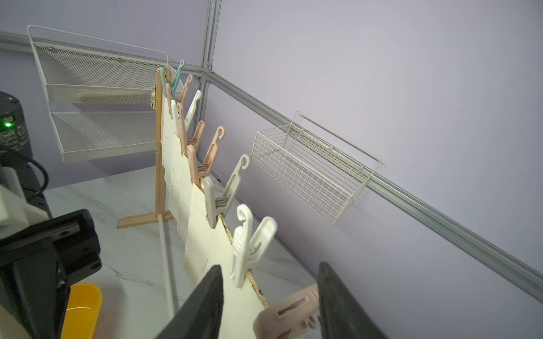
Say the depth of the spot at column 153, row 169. 82.1 cm.
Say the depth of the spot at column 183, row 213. 29.4 cm.
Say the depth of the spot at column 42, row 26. 46.9 cm.
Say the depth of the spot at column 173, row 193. 32.4 cm.
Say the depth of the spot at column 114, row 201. 64.4 cm.
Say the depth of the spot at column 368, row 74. 44.8 cm.
